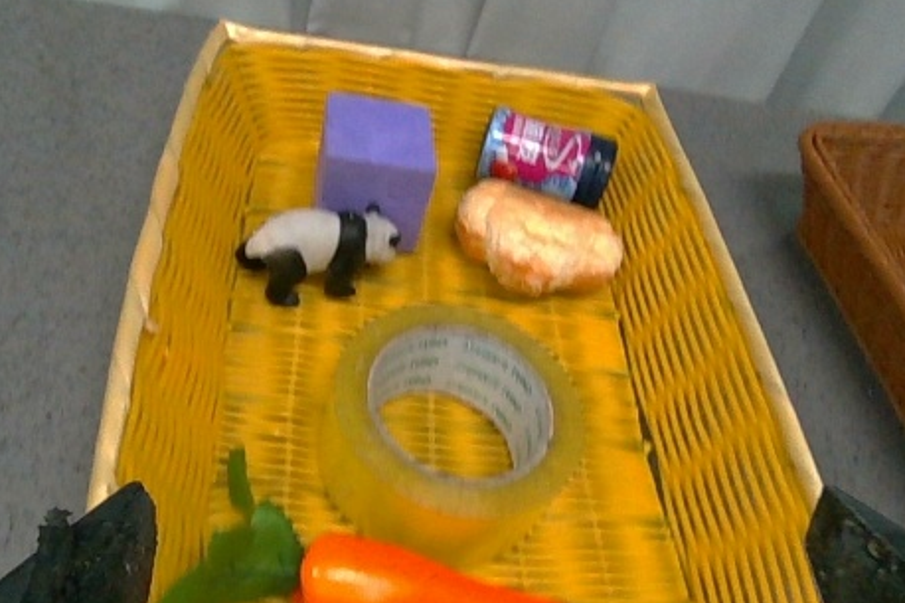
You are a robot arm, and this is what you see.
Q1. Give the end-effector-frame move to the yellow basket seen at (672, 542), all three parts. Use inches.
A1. right: 4.7, down: 7.6 and forward: 8.0

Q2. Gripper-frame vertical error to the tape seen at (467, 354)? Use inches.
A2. down: 4.5

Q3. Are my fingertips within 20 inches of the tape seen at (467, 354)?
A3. yep

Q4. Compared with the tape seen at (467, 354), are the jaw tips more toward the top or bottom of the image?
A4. bottom

